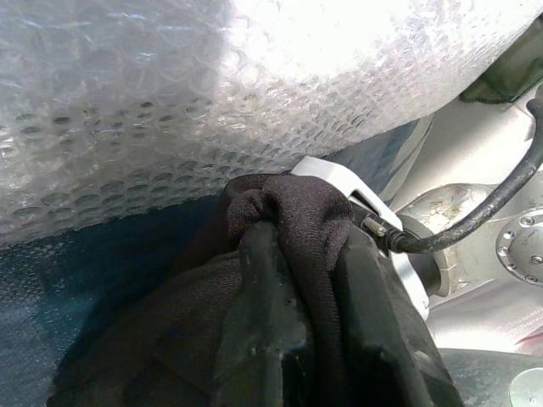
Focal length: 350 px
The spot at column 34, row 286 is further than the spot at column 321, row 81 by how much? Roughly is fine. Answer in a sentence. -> Relative to the camera, the spot at column 34, row 286 is deeper than the spot at column 321, row 81 by 27 millimeters.
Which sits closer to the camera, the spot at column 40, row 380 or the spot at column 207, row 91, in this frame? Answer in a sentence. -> Weighing the spot at column 40, row 380 against the spot at column 207, row 91 for camera distance, the nearer is the spot at column 207, row 91.
